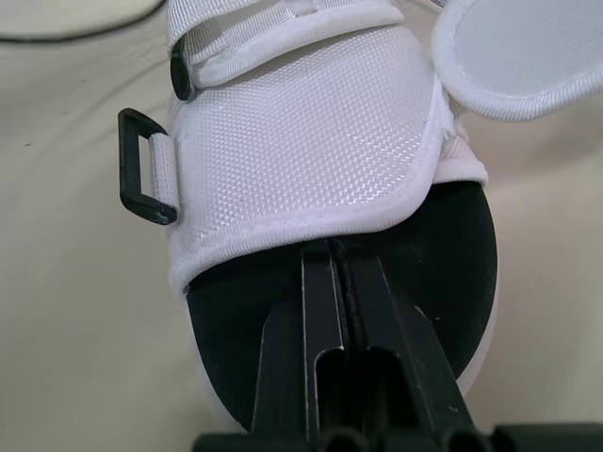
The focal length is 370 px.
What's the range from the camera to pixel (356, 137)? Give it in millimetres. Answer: 102 millimetres
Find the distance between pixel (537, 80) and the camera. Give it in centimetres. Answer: 9.8 centimetres
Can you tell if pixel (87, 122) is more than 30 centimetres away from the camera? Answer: nope
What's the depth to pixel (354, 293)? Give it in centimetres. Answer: 7.3 centimetres
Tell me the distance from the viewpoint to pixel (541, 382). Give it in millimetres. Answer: 92 millimetres
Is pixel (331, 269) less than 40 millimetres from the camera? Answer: nope
